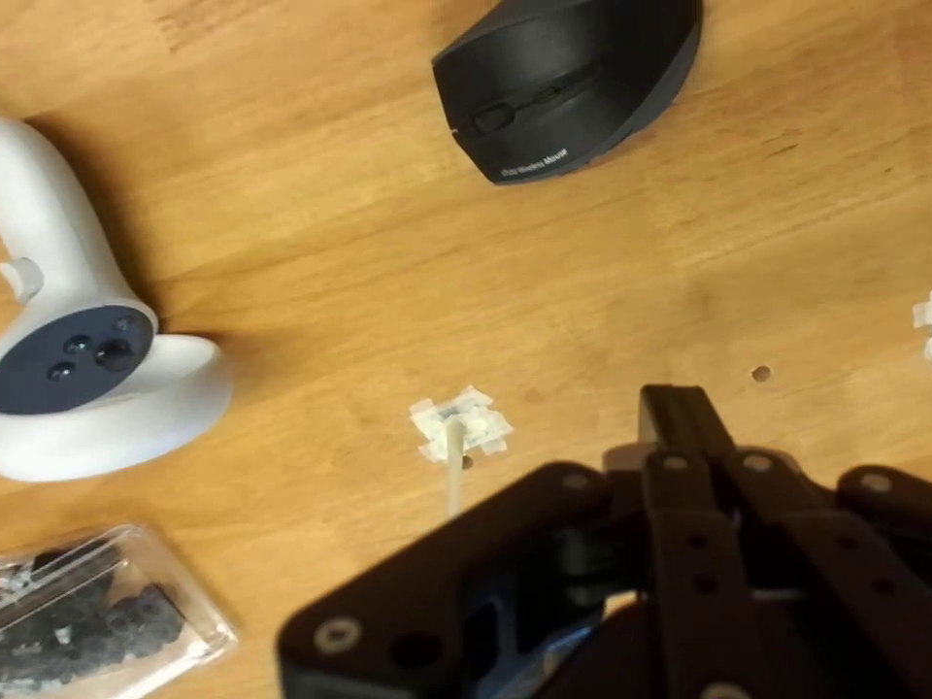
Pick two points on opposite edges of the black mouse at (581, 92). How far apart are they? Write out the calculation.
Actual size ≈ 8.9 cm
Endpoints: (439, 92), (678, 92)
Size in pixels = 678 − 439 = 239 px
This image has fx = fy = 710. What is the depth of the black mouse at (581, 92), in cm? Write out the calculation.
Depth = focal length × actual size / size in pixels = 710 × 8.9 / 239 = 26.4 cm
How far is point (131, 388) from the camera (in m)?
0.33
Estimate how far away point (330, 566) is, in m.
0.41
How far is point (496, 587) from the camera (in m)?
0.10
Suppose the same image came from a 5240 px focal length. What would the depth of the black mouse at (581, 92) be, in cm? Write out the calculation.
Depth = focal length × actual size / size in pixels = 5240 × 8.9 / 239 = 195.1 cm
